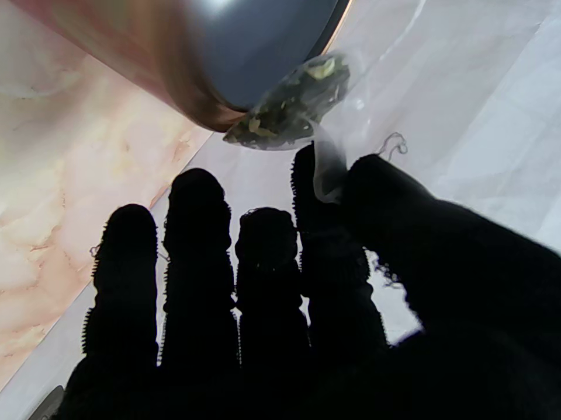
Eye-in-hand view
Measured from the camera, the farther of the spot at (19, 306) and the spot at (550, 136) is the spot at (550, 136).
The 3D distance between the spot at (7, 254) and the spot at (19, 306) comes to 7.2 cm.
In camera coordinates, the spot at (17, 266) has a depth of 25.7 cm.
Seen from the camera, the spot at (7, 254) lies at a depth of 24.3 cm.
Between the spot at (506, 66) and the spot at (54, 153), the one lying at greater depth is the spot at (506, 66).
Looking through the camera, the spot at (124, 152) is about 29.1 cm away.
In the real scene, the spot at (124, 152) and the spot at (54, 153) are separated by 6.6 cm, point to point.
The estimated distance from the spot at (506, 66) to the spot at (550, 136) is 9.1 cm.
